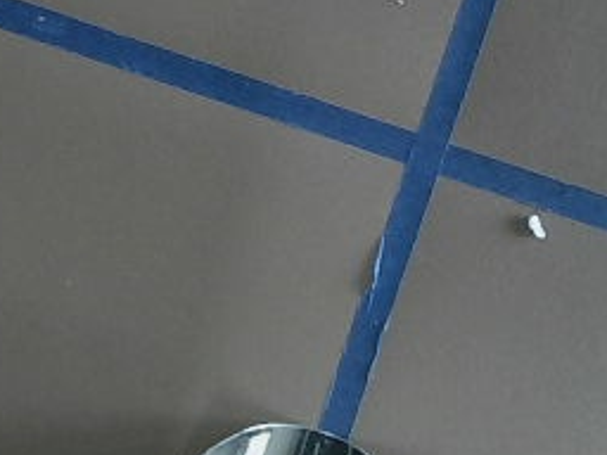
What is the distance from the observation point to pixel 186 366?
0.332 metres

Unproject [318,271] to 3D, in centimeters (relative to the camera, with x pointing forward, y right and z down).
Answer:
(33.1, 0.5, 1.3)

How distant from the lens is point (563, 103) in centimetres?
33.0

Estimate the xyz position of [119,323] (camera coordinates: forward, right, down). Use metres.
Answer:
(0.332, -0.055, 0.029)

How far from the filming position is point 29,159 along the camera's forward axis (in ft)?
1.087

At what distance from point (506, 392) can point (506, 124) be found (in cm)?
8.1

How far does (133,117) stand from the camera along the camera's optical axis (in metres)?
0.331

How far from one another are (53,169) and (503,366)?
0.485ft

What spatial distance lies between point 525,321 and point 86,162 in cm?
14.1

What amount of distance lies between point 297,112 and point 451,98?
47mm

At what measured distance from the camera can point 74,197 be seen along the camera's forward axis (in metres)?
0.332

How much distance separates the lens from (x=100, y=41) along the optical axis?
0.331 m

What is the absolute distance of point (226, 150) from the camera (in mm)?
331

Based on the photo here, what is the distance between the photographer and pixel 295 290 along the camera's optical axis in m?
0.331

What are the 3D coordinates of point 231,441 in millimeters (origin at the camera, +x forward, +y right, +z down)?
(319, -21, 62)

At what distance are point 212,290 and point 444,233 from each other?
0.236ft

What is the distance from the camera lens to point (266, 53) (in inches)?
13.00

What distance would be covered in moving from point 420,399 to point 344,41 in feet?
0.363
